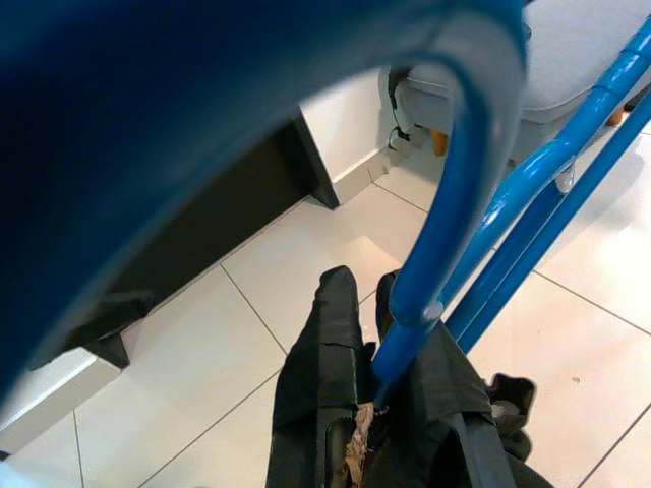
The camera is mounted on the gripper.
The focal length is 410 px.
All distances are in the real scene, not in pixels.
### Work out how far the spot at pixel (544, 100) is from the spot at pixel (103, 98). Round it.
~91 cm.

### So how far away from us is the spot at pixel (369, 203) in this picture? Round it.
~121 cm.

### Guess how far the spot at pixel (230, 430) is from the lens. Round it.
~87 cm.

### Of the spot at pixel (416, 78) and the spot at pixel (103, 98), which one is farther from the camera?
The spot at pixel (416, 78).

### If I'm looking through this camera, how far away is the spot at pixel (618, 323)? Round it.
~76 cm.

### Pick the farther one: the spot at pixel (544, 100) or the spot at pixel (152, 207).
The spot at pixel (544, 100).

